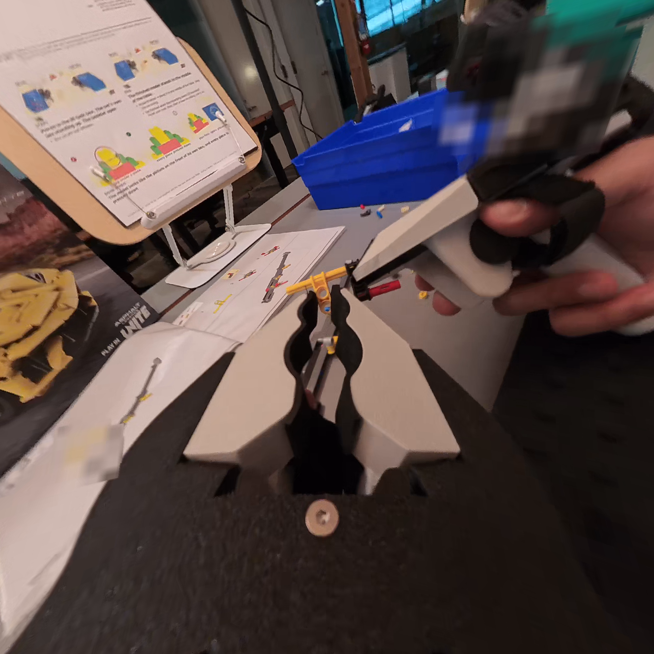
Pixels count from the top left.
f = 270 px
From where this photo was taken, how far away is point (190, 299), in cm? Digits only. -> 48.3
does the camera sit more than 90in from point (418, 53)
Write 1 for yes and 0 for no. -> 1
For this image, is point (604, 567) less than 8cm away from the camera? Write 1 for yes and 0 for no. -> 0
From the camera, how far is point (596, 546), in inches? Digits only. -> 4.3
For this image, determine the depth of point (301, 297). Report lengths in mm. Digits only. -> 127
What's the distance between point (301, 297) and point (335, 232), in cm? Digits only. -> 35.1
